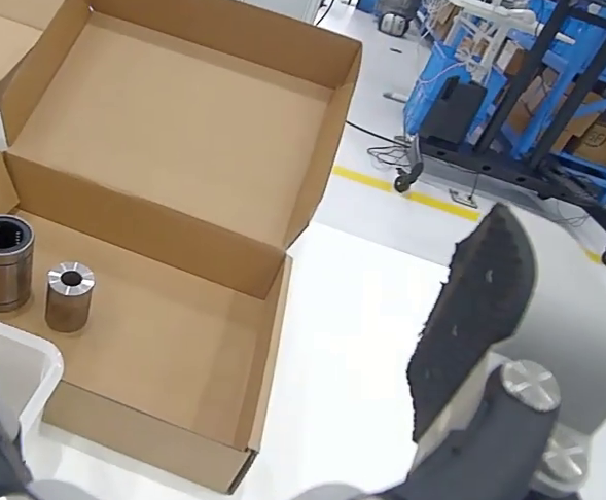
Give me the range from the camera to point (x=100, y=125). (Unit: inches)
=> Depth: 19.0 inches.
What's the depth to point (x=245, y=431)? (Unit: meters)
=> It's about 0.359 meters away.
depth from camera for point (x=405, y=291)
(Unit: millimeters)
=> Looks like 619 millimeters.
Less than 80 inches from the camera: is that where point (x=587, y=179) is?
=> no
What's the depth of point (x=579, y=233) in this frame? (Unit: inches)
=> 99.2 inches from the camera.
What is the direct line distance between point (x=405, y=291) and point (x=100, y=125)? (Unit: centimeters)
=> It's about 40.0 centimeters.
